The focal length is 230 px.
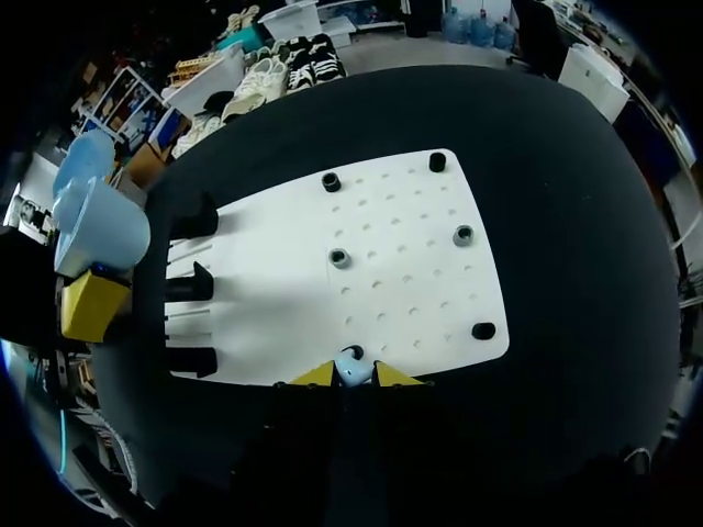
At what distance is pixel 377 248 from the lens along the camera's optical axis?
14.9 centimetres

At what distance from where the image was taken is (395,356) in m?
0.132

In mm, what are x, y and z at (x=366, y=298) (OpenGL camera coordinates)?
(6, -14, -143)

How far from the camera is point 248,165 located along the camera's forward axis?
0.682 ft

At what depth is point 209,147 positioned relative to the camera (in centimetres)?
24.3

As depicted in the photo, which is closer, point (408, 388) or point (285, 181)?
point (408, 388)

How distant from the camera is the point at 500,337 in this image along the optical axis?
12.2 cm

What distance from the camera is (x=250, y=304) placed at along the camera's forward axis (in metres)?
0.159

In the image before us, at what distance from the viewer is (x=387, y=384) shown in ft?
0.286

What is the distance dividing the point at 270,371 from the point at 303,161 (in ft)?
0.584

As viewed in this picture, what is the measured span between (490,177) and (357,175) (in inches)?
4.24

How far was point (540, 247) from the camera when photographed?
0.434 feet

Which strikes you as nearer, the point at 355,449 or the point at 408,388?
the point at 408,388

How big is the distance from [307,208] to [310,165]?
2.04 inches

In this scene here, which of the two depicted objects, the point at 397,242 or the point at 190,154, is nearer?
the point at 397,242

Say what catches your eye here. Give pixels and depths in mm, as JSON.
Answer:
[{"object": "white perforated board", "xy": [394, 275], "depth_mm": 143}, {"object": "black hook-shaped stands", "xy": [188, 287], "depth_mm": 147}, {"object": "small light blue earbud", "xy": [349, 371], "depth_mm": 104}]

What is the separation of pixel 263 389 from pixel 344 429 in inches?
2.64

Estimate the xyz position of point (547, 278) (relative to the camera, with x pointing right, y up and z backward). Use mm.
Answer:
(140, -2, -127)
